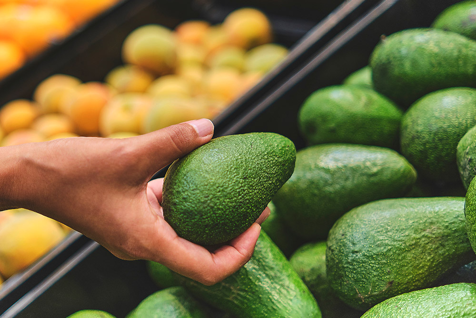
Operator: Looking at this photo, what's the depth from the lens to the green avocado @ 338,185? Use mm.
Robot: In camera coordinates, the green avocado @ 338,185 has a depth of 511 millimetres.
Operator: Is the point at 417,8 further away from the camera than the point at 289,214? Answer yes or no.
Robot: yes
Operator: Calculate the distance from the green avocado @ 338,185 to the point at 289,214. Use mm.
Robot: The distance from the green avocado @ 338,185 to the point at 289,214 is 52 millimetres.
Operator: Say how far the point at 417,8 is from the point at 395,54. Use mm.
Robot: Taking depth into account, the point at 417,8 and the point at 395,54 are 97 millimetres apart.
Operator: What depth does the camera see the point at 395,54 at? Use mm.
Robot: Relative to the camera, the point at 395,54 sits at a depth of 551 millimetres.
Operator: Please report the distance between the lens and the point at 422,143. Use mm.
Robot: The point at 422,143 has a depth from the camera of 511 millimetres.
